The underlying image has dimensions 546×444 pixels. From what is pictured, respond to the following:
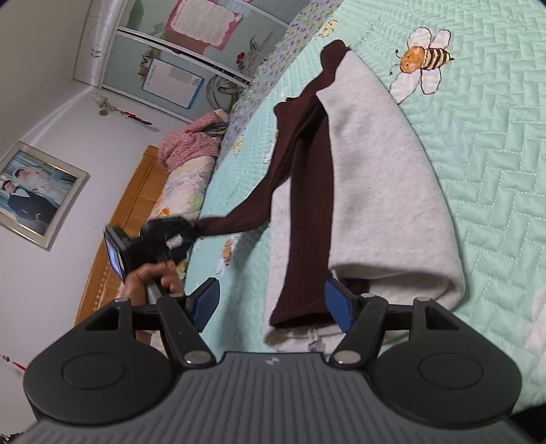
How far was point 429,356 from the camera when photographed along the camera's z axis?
50 mm

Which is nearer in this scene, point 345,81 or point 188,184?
point 345,81

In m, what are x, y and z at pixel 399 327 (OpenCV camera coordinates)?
(0.045, 0.037, 0.079)

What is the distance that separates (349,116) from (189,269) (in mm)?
857

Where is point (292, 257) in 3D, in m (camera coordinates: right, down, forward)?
(0.020, 0.039, 0.293)

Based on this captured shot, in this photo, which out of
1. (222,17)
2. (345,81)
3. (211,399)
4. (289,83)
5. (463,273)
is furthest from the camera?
(222,17)

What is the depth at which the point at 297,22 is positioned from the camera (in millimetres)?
1030

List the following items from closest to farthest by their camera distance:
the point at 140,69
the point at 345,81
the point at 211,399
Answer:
the point at 211,399 → the point at 345,81 → the point at 140,69

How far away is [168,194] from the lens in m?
1.230

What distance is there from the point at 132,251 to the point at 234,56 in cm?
234.3

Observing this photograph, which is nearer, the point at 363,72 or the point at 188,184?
the point at 363,72

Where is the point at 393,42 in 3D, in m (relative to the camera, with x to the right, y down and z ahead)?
(0.180, -0.276, 0.284)

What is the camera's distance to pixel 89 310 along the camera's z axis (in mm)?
1121

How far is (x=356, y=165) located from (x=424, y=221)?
10.2 cm

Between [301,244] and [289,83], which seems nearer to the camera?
[301,244]

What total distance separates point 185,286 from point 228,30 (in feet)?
7.157

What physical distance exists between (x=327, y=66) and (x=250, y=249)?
1.250 ft

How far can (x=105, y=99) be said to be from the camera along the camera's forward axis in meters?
1.963

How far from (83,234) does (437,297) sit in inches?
76.79

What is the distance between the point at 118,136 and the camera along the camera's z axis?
1.969 meters

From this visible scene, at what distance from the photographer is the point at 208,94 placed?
2.347 m

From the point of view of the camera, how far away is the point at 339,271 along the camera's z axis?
20.3 cm

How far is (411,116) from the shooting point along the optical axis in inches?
8.84
